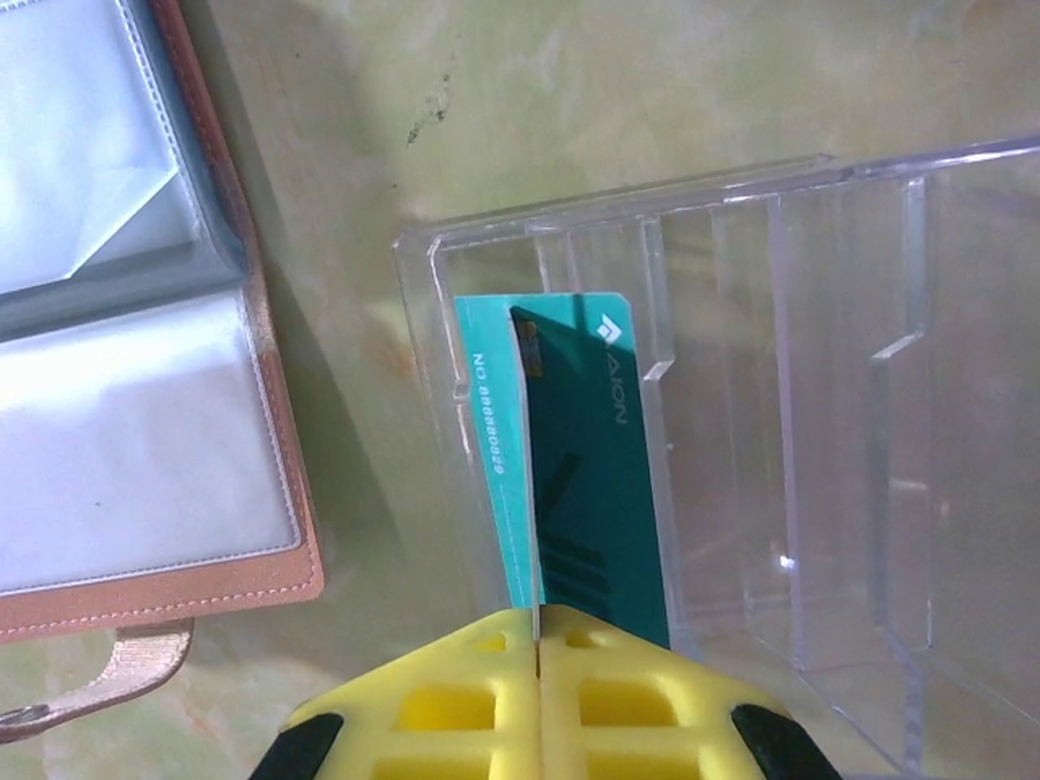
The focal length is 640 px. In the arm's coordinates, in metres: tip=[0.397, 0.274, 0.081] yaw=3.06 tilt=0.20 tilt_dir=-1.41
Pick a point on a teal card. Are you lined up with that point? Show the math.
Teal card: pixel (561, 472)
Spot straight below the gripper: (542, 540)
Offset right in the picture ≈ 0.004 m
Offset up in the picture ≈ 0.014 m
Picture right, in the arm's axes = (cos(yaw), sin(yaw)) = (cos(3.06), sin(3.06)) = (-0.997, 0.082)
Picture up, in the arm's axes = (-sin(yaw), cos(yaw)) = (-0.082, -0.997)
Move = offset right × picture right + offset up × picture up = 0.004 × (-0.997, 0.082) + 0.014 × (-0.082, -0.997) = (-0.005, -0.014) m
Target = tip + move = (0.397, 0.274) + (-0.005, -0.014) = (0.392, 0.260) m
Distance to move = √((-0.005)² + (-0.014)²) = 0.015 m
Lined up (within 0.02 m)? 0.015 < 0.02, so yes
